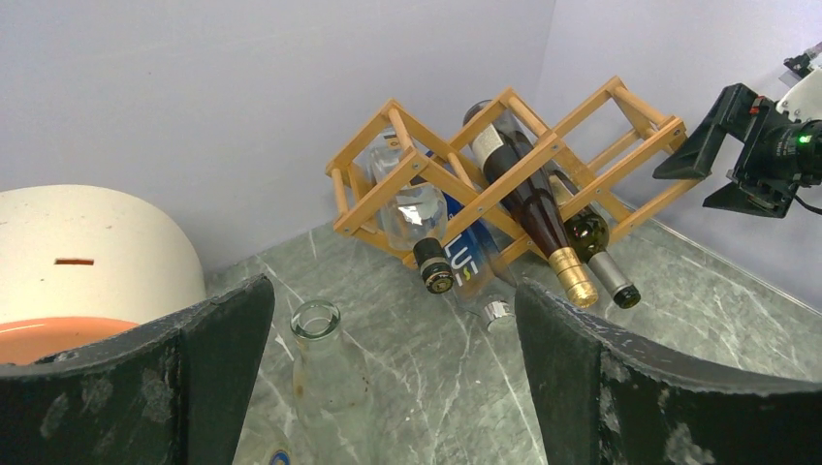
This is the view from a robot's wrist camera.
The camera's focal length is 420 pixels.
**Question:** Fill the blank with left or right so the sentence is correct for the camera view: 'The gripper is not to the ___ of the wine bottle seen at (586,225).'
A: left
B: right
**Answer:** B

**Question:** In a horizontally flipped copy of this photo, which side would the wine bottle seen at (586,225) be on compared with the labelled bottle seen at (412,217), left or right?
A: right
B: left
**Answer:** B

